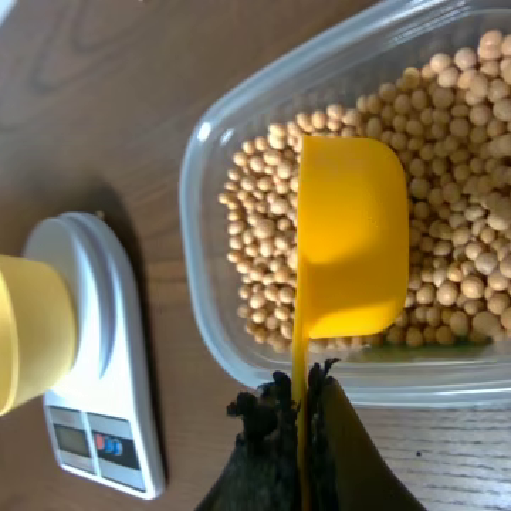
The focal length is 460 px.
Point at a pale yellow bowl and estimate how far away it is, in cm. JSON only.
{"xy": [16, 310], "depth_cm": 29.9}
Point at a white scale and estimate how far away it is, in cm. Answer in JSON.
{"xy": [98, 412], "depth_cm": 35.8}
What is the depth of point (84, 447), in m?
0.38
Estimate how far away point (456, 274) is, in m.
0.15
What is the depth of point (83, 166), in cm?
40.4
